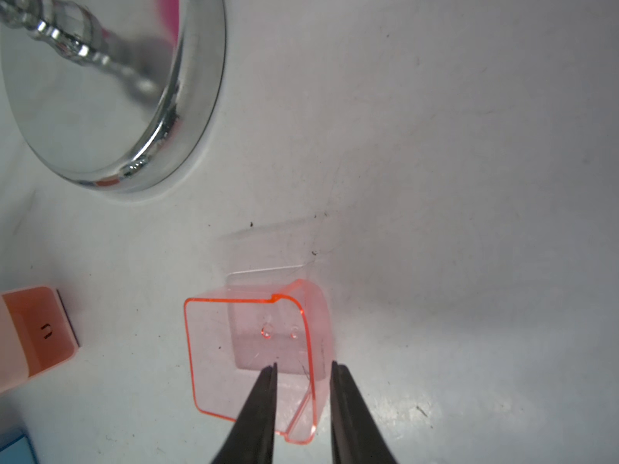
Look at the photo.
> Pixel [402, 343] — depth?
About 0.120 m.
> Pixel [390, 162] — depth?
About 0.116 m.
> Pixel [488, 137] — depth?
About 0.105 m.
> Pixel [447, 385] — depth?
About 0.115 m.
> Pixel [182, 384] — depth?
About 0.161 m.
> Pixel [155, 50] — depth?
About 0.125 m.
